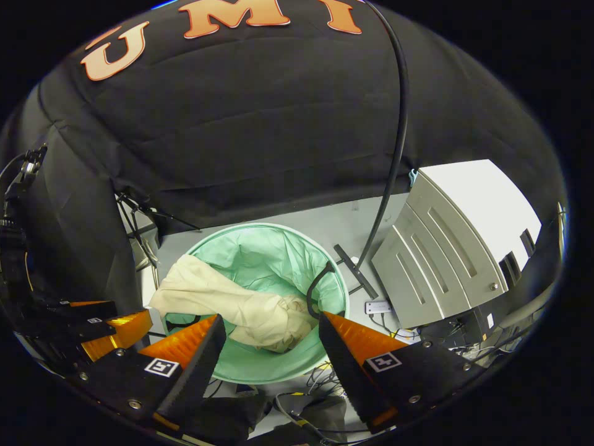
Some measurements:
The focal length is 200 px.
How far away from the viewer does the point at (187, 257) sit in cm? Reply in plain English.
Around 40.6 centimeters.
From where this photo was taken, how far away is the point at (203, 119) in cm? Reply in plain English.
Looks like 59.1 centimeters.
how far the point at (285, 183) from the point at (330, 254)
[cm] Reply in plain English.
44.0 centimeters
Given 60 centimeters, is the point at (320, 232) nearer the camera than that?
no
